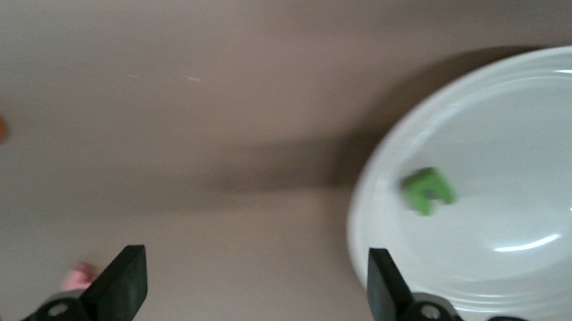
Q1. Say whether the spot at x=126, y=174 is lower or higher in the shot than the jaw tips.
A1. higher

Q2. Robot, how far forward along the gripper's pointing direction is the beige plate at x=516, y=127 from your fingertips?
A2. 0.042 meters

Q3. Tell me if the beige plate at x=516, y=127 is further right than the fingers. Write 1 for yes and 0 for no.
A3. 1

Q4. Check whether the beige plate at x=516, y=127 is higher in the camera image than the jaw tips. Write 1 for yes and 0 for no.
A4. 1

